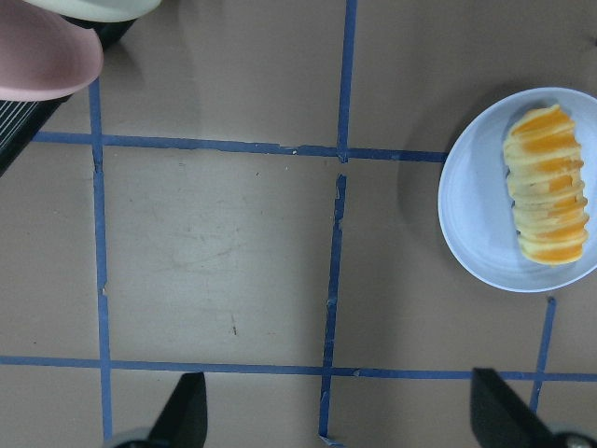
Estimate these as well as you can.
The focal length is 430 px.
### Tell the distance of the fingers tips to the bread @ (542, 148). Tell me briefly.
33.4 cm away.

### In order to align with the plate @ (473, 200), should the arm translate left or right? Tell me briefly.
Right!

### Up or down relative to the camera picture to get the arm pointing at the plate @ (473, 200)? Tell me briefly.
The answer is up.

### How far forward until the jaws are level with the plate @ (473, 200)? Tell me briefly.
About 28.9 cm.

